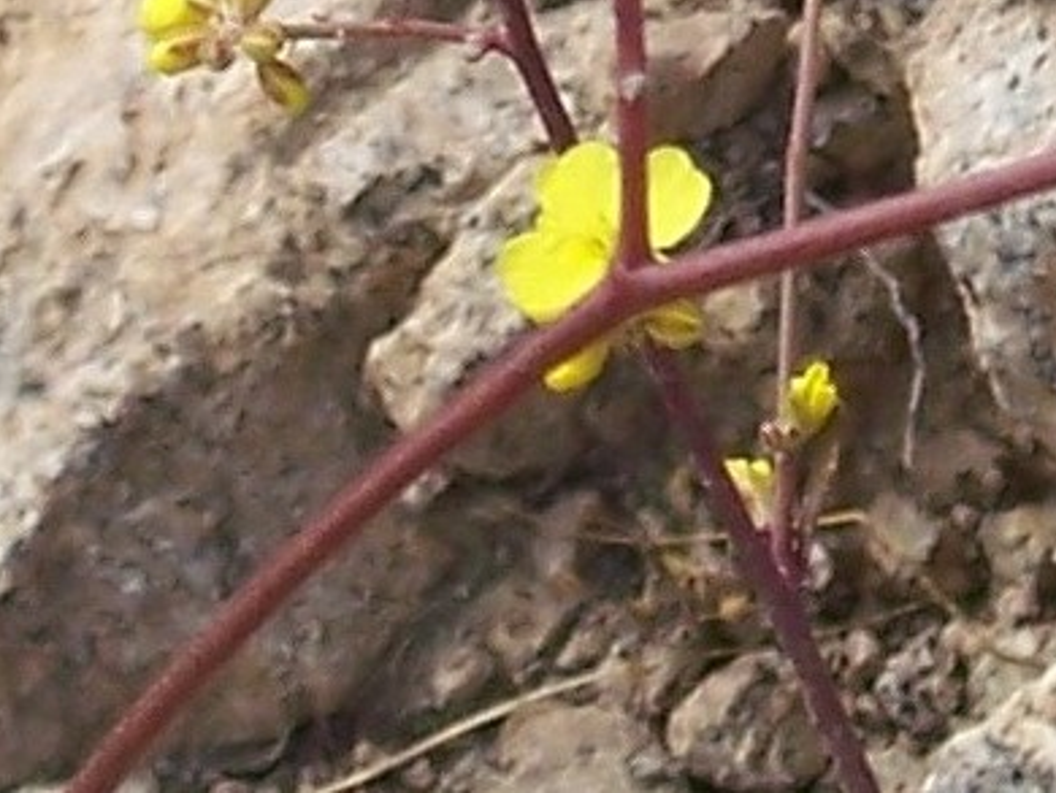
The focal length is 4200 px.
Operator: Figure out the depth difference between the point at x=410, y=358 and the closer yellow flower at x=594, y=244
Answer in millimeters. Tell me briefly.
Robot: Just about 76 millimeters.
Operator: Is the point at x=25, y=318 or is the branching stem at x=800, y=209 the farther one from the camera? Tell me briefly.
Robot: The point at x=25, y=318 lies farther out.
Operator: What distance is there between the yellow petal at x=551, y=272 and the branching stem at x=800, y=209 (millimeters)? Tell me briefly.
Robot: 37 millimeters or so.
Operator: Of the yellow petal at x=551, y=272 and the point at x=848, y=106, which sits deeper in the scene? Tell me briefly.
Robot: The point at x=848, y=106 sits farther back.
